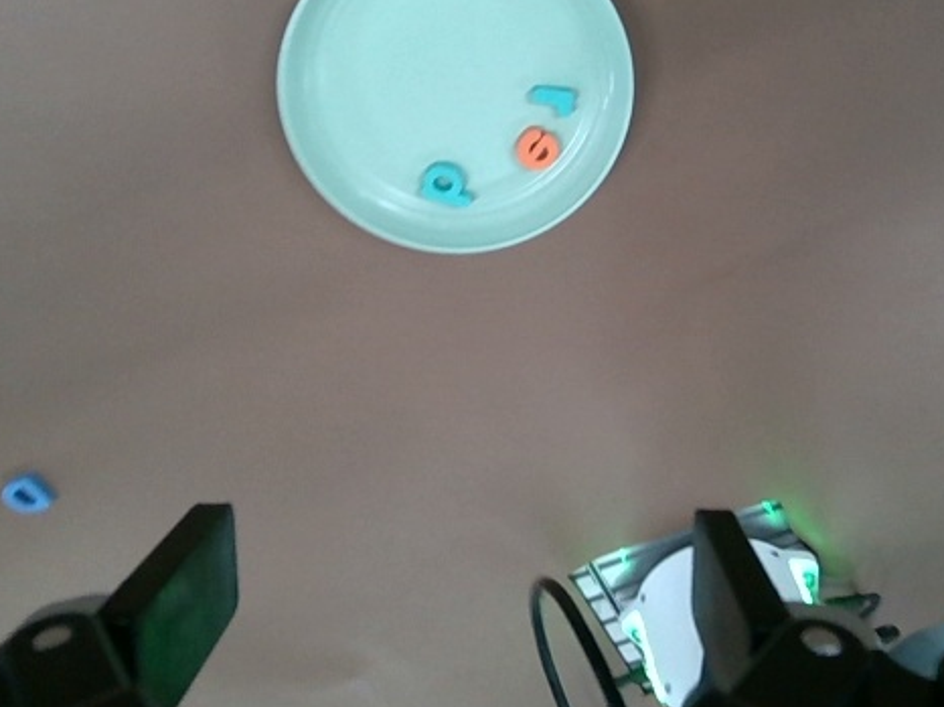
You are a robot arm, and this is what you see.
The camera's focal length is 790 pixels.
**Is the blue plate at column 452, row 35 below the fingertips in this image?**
No.

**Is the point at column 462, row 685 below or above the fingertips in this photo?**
Below.

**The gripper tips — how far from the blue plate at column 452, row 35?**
About 0.330m.

